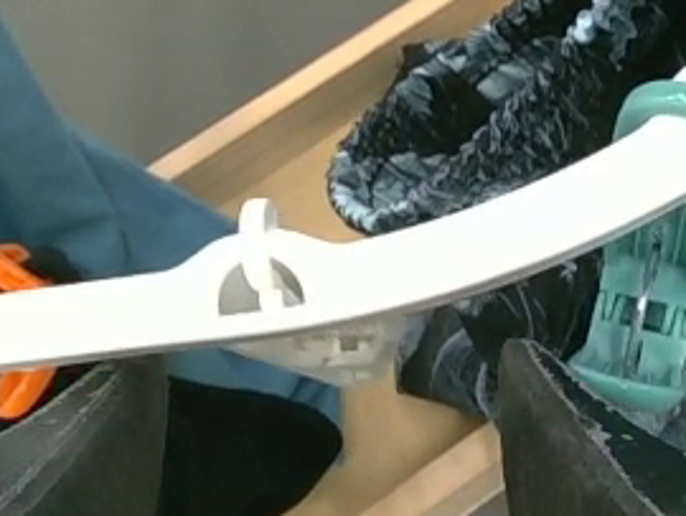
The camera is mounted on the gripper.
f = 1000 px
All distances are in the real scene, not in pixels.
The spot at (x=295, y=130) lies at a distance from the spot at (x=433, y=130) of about 36 cm.
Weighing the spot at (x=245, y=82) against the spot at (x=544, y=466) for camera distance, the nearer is the spot at (x=544, y=466).
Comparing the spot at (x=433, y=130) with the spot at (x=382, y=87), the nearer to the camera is the spot at (x=433, y=130).
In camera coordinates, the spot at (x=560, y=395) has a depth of 12 cm.
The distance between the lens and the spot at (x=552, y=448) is 11 cm.
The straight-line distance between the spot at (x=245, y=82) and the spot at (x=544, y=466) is 53 cm.
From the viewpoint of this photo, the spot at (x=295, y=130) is 57 cm away.
